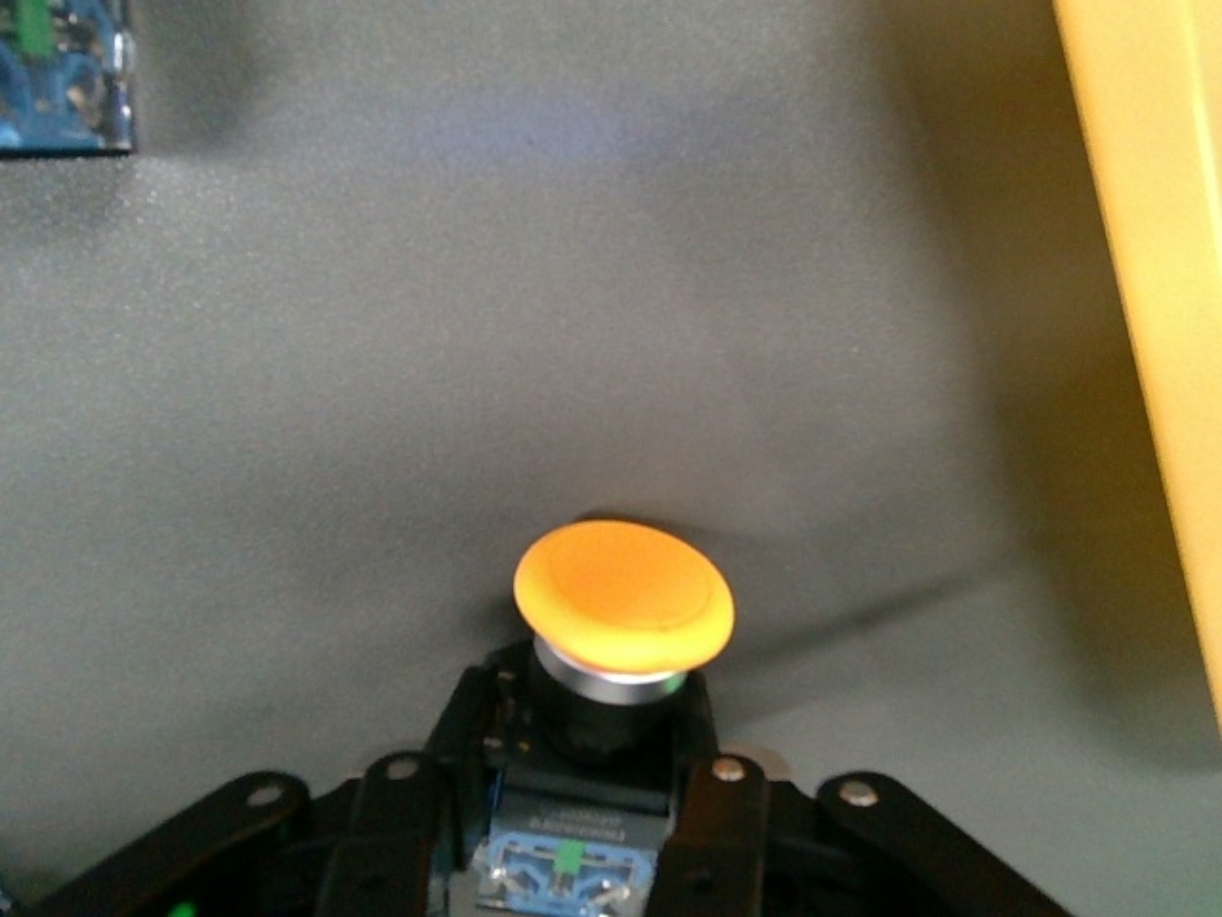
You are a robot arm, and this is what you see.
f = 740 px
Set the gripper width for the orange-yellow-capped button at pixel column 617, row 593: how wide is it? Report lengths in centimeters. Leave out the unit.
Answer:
3.8
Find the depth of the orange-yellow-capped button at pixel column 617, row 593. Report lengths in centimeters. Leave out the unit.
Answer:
13.0
